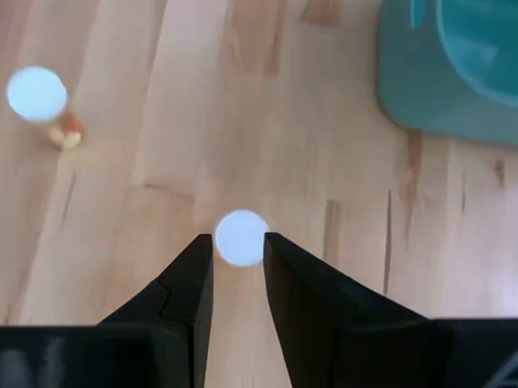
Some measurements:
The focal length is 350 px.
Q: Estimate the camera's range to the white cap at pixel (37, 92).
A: 16.5 cm
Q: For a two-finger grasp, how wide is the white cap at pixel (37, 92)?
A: 2.7 cm
